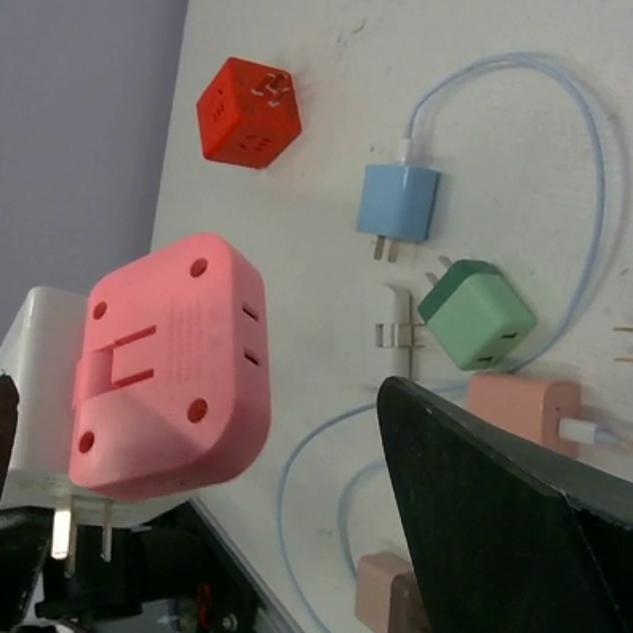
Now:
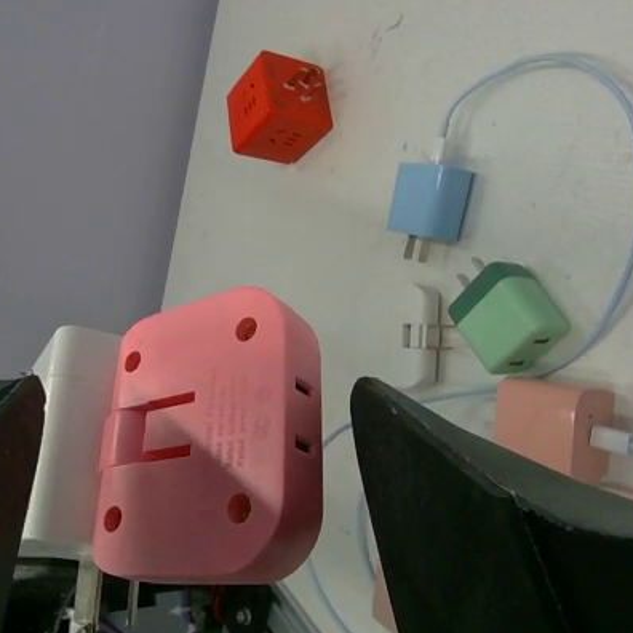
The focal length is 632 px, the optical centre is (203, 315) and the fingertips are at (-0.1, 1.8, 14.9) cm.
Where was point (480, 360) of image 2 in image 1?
[450, 357]
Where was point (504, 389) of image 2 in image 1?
[474, 384]
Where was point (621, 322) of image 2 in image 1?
[584, 314]
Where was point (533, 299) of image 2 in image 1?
[499, 295]
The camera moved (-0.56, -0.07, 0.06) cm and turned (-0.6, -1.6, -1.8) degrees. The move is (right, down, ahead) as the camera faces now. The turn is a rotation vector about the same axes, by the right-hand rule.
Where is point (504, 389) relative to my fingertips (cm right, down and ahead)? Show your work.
Match in image 1: (474, 384)
Lens distortion: small, but the parallax is too slight for a reliable depth
Estimated depth ≈ 30.5 cm
Right of the camera ≈ 14.7 cm
Down from the camera ≈ 3.6 cm
From the fingertips = (right, down, depth) - fingertips = (14.7, 3.6, 30.5) - (-0.1, 1.8, 14.9) = (14.8, 1.8, 15.6) cm
Would the fingertips close on that exact spot? no
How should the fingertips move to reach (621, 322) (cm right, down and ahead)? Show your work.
Match in image 1: (584, 314)
Lens distortion: small
Without the rotation = (584, 314) rotated by (0.6, 1.6, 1.8) degrees = (608, 320)
Disparity in x = 608 - 621 = -13 px
Pixels from centre = 608 - 203 = 405 px
Depth = (focal length · move right - pixels from centre · move ahead) / disparity = (632 · (-0.56) - 405 · 0.06) / (-13) = (-353.92 - 24.3) / (-13) = -378.22 / (-13) = 29.1 cm
Right of the camera ≈ 19.5 cm
Down from the camera ≈ 0.3 cm
From the fingertips = (right, down, depth) - fingertips = (19.5, 0.3, 29.1) - (-0.1, 1.8, 14.9) = (19.6, -1.5, 14.2) cm
Would the fingertips close on that exact spot? no
